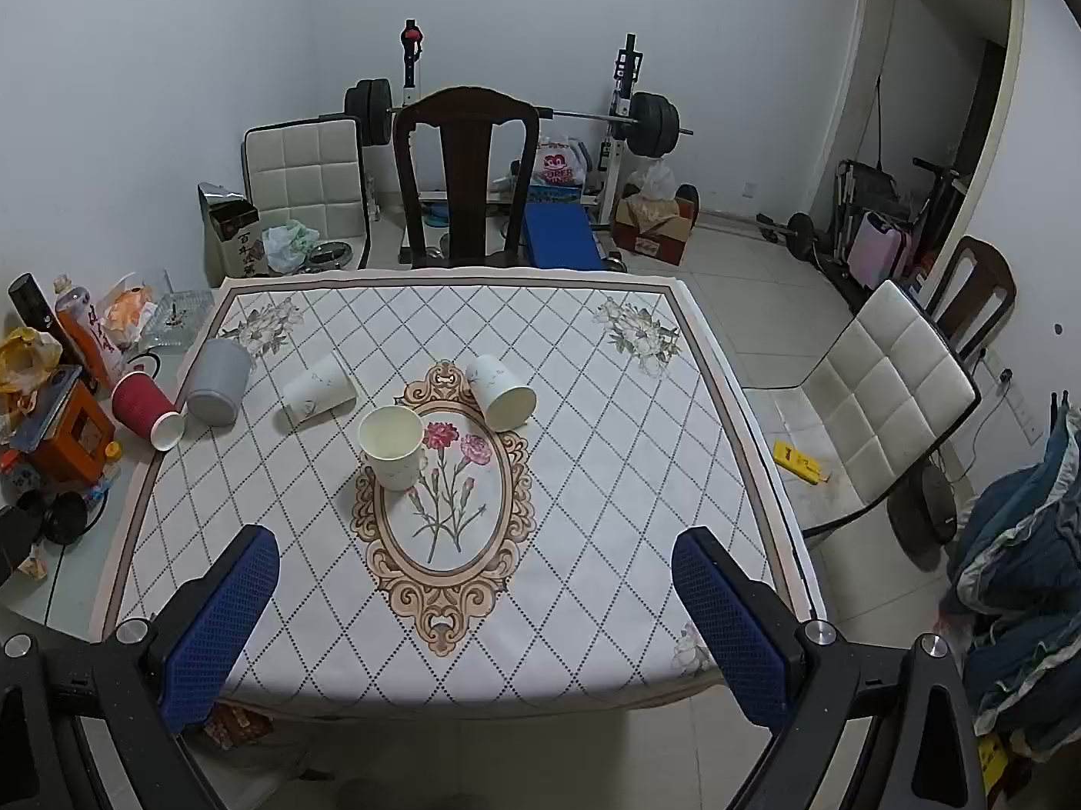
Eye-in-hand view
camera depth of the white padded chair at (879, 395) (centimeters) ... 83
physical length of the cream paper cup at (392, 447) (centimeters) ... 10
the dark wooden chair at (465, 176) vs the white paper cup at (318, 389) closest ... white paper cup
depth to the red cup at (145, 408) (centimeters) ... 55
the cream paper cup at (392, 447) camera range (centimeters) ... 52
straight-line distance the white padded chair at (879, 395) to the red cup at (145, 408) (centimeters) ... 146
